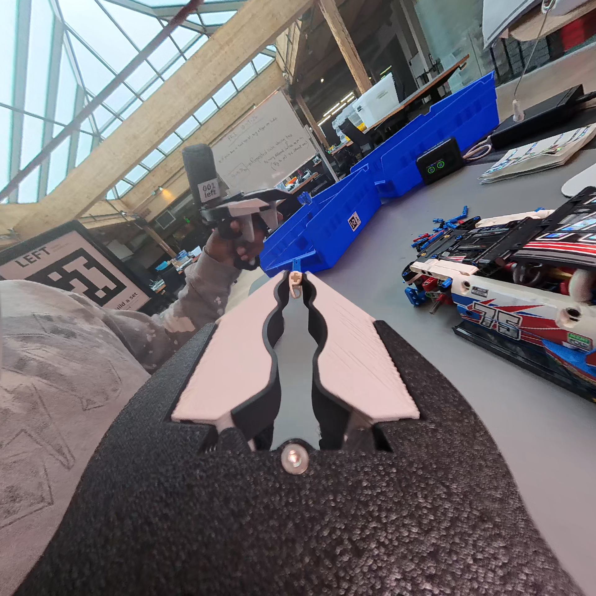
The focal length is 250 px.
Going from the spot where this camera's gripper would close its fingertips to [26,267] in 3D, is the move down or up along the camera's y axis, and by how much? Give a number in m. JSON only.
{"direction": "up", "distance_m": 0.057}

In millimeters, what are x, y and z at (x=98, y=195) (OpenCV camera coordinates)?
(-3803, -1962, 4768)

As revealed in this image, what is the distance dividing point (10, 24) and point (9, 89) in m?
0.845

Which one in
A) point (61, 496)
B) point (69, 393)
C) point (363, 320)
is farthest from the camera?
point (69, 393)

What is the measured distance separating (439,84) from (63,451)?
3822 millimetres

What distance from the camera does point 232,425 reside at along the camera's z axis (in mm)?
63

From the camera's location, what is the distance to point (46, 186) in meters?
4.787

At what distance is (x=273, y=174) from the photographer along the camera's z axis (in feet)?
7.886

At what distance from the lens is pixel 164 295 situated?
10.741ft

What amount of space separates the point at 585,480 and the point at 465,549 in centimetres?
13.6

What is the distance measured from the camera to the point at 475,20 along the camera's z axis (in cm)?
378.5

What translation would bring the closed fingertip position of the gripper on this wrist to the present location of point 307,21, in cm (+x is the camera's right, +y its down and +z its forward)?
(18.8, -529.1, 464.7)

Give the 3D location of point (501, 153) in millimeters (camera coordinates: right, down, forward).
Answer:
(355, -252, 436)

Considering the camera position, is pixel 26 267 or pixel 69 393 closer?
pixel 69 393

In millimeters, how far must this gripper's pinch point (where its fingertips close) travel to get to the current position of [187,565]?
128

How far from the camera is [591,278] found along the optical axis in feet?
0.399

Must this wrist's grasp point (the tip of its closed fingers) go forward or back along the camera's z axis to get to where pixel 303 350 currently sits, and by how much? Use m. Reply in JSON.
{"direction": "forward", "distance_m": 0.188}

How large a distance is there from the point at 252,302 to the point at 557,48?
5.693m

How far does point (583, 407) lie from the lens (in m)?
0.133

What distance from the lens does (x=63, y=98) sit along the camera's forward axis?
4464mm

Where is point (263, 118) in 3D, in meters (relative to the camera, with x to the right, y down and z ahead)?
(-0.305, -1.597, 2.223)

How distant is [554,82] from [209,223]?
13.775 feet

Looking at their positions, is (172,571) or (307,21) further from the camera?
(307,21)

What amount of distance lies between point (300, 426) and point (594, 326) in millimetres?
216

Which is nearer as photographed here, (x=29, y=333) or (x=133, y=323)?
(x=29, y=333)

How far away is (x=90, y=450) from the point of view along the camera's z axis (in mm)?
211

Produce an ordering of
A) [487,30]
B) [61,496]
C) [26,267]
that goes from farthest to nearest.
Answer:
1. [26,267]
2. [487,30]
3. [61,496]
